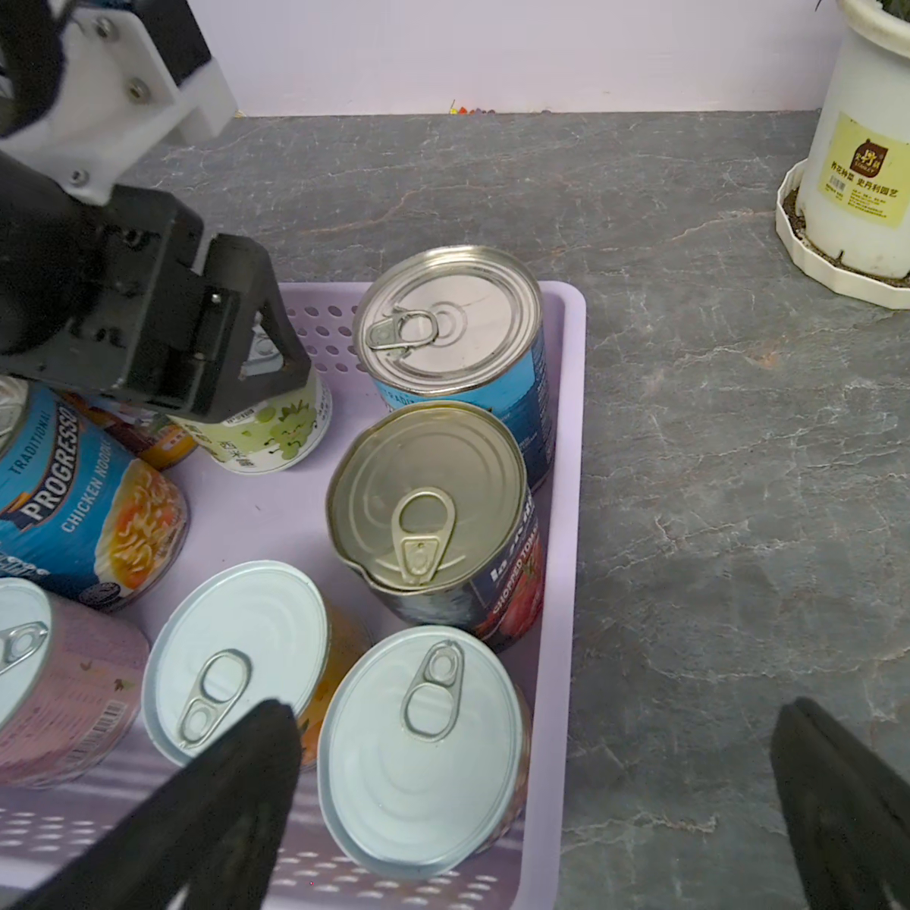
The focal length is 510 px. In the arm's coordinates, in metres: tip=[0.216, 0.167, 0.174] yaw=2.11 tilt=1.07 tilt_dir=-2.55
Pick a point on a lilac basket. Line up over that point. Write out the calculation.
Lilac basket: at (3, 836)
Going straight down, the gripper lands at: (556, 769)
Gap right in the picture: about -0.200 m
Gap up in the picture: about -0.019 m
Picture right, in the arm's axes = (cos(yaw), sin(yaw)) = (cos(2.11), sin(2.11)) = (-0.513, 0.858)
Picture up, in the arm's axes = (-sin(yaw), cos(yaw)) = (-0.858, -0.513)
Move = gap right * picture right + gap up * picture up = -0.200 * (-0.513, 0.858) + (-0.019) * (-0.858, -0.513) = (0.119, -0.162) m
Goal = tip + move = (0.216, 0.167) + (0.119, -0.162) = (0.335, 0.005) m
Length of the move = sqrt(0.119^2 + (-0.162)^2) = 0.201 m
Lined up before the move (within 0.02 m)? 0.201 >= 0.02, so no
